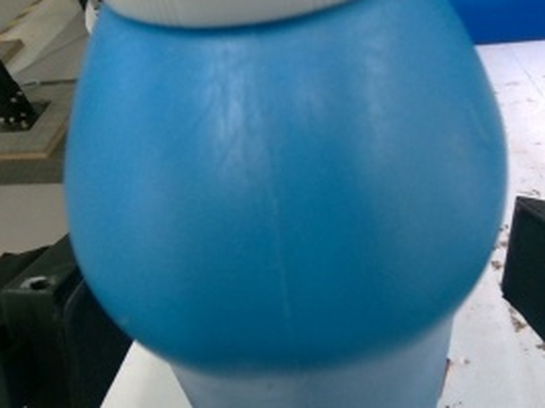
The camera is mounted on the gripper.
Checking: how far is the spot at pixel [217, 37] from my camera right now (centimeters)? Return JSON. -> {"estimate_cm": 3.2}
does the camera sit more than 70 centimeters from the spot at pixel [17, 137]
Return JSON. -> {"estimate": true}
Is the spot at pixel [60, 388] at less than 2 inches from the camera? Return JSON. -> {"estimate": false}
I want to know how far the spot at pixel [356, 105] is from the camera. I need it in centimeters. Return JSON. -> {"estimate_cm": 3.7}
